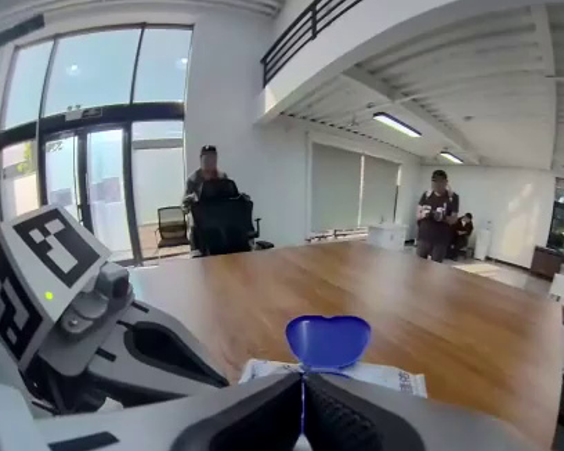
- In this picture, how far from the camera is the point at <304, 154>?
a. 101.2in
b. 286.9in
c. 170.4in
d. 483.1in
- c. 170.4in
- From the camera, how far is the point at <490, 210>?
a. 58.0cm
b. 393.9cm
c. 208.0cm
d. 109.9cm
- b. 393.9cm
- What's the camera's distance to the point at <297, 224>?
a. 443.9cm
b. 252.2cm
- a. 443.9cm
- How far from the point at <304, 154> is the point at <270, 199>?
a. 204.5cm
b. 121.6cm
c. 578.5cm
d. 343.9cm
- b. 121.6cm
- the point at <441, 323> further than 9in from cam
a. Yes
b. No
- a. Yes
